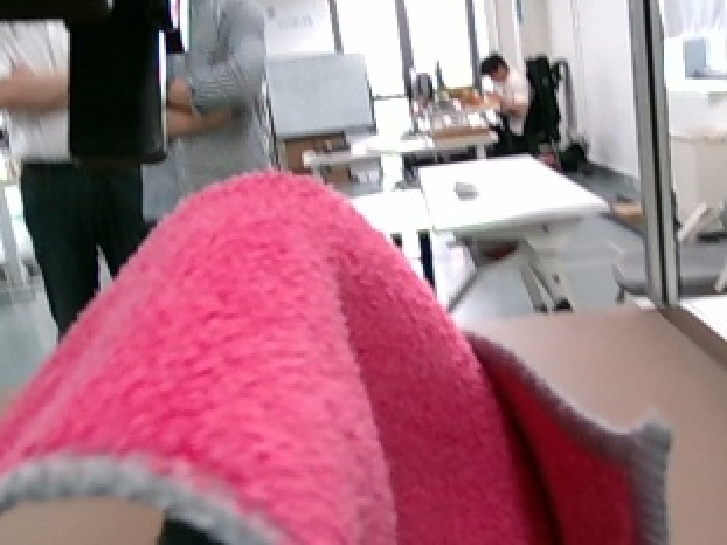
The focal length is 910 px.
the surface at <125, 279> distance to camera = 14.0 cm
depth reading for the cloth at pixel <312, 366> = 12.0 cm
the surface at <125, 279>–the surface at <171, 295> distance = 1.7 cm
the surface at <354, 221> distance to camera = 16.2 cm
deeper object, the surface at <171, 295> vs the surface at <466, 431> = the surface at <466, 431>
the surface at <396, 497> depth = 16.7 cm
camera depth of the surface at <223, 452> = 10.1 cm
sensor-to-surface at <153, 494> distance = 9.6 cm
